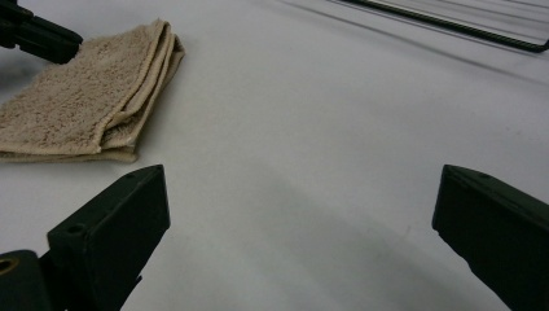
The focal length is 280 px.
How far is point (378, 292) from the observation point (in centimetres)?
11.6

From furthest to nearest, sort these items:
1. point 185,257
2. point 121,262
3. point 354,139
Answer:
point 354,139
point 185,257
point 121,262

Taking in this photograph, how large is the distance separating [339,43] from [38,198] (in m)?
0.234

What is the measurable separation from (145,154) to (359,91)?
0.478 feet

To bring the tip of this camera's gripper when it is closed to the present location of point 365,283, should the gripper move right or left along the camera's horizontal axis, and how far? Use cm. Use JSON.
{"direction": "right", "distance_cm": 3.0}

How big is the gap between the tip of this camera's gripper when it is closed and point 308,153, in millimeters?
52

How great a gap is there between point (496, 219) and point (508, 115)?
11.8 centimetres

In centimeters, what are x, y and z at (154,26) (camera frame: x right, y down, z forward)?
(-9.8, -10.7, 22.9)

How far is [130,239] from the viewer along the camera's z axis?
0.072 m

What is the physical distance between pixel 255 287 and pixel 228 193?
5.2 cm

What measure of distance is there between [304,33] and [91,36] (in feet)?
0.750

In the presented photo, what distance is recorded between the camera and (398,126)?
16.2cm

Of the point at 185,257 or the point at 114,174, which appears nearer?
the point at 185,257

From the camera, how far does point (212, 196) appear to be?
0.516 ft

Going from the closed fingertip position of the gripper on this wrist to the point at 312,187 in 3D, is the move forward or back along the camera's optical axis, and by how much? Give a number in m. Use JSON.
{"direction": "forward", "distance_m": 0.037}

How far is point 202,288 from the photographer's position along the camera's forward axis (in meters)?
0.130

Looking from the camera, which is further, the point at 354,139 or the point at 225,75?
the point at 225,75

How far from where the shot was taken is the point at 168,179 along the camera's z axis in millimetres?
169

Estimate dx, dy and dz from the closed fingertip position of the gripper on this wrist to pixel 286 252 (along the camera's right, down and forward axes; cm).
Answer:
(-0.3, 3.7, 2.0)

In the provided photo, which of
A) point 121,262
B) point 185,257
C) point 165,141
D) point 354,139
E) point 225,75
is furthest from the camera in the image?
point 225,75

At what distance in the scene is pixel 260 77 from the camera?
208mm

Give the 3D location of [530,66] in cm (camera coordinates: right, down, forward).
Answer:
(15.5, -5.4, 16.9)

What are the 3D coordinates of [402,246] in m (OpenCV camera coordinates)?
(0.057, 0.040, 0.125)

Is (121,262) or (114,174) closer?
(121,262)

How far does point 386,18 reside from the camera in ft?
0.725

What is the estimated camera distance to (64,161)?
0.190 m

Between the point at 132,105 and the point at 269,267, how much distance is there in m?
0.135
